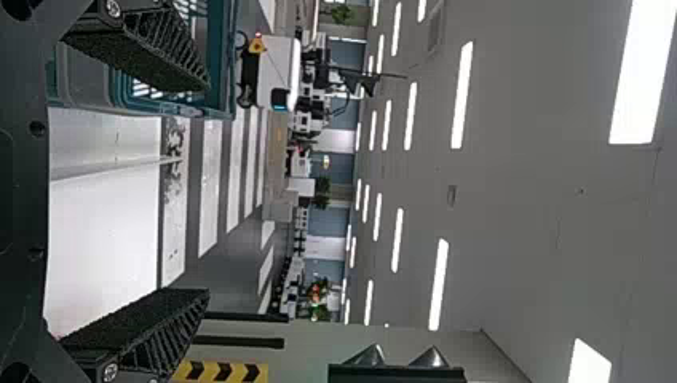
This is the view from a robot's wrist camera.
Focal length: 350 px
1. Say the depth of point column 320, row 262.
Approx. 13.44 m
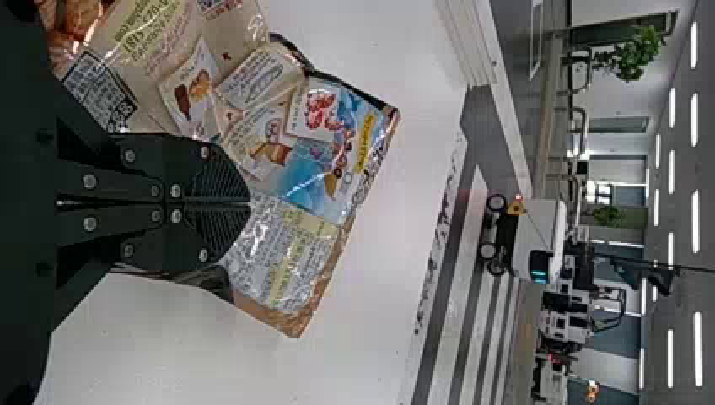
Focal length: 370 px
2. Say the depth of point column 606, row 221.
Approx. 11.17 m
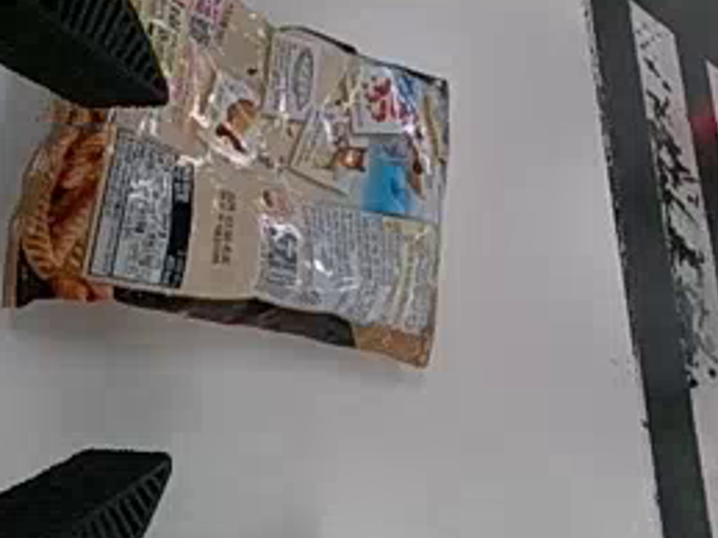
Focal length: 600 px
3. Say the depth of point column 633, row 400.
Approx. 0.50 m
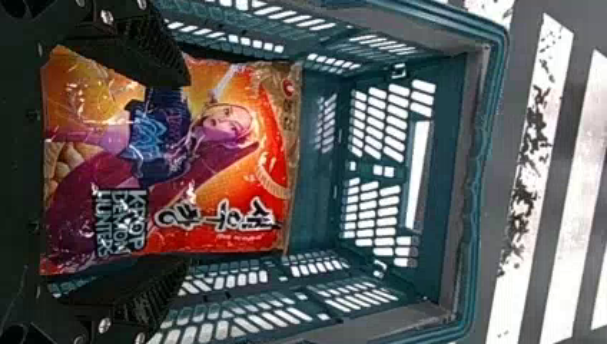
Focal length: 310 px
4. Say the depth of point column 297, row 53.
Approx. 0.25 m
